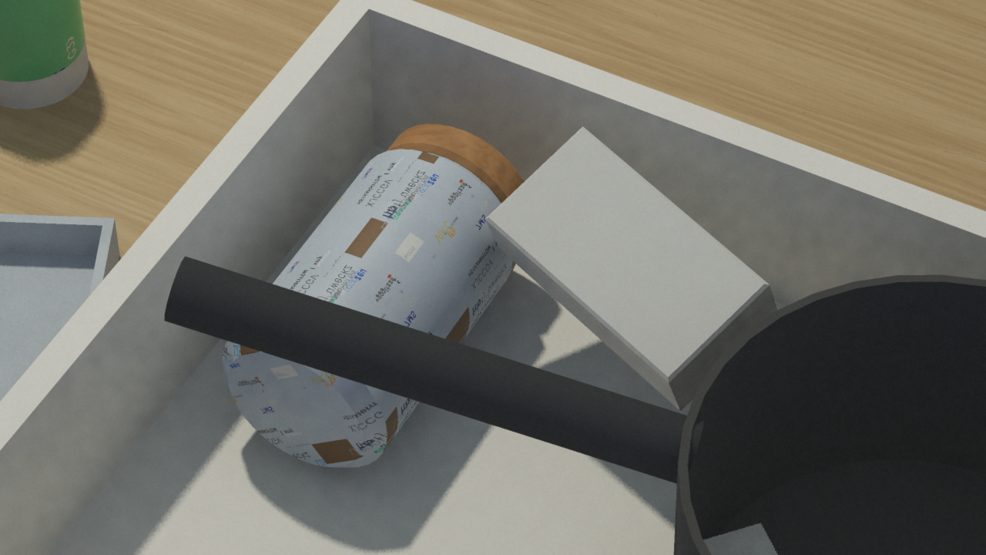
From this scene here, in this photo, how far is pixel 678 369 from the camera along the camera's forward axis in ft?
3.01

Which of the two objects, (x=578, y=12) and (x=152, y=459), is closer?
(x=152, y=459)

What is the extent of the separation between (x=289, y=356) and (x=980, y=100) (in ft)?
1.19

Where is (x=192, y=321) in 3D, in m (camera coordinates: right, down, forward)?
(-0.094, 0.014, 0.865)

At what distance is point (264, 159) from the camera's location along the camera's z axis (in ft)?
3.24

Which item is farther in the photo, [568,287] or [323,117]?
[323,117]

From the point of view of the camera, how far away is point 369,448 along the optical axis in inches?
37.10

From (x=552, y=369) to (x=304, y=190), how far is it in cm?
11.8

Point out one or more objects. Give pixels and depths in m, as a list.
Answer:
- jar (387,269): 0.947 m

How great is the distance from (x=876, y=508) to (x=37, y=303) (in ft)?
1.04

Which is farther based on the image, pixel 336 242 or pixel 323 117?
pixel 323 117

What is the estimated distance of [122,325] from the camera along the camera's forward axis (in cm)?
93.2

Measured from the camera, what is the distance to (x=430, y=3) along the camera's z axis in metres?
1.14

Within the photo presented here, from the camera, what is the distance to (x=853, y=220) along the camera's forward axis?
97.4 cm

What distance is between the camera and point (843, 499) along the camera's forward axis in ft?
3.14

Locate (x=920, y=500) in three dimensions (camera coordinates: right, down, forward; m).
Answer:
(0.149, 0.078, 0.957)

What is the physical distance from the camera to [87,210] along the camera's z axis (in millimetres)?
1058

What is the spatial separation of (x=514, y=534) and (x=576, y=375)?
0.248ft
